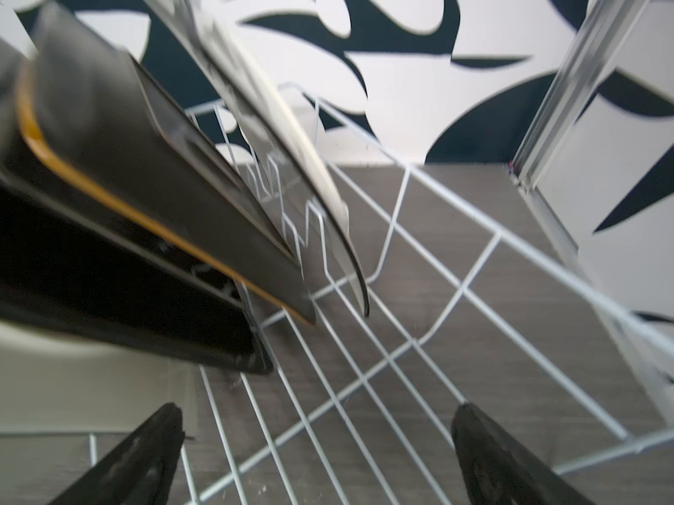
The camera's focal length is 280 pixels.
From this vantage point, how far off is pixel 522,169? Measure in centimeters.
Depth: 45.5 centimeters.
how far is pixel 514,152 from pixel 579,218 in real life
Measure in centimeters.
Roughly 13.7 centimeters in a straight line.
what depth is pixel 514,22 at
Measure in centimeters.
Depth: 35.6 centimeters.
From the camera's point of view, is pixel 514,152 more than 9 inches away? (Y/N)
Y
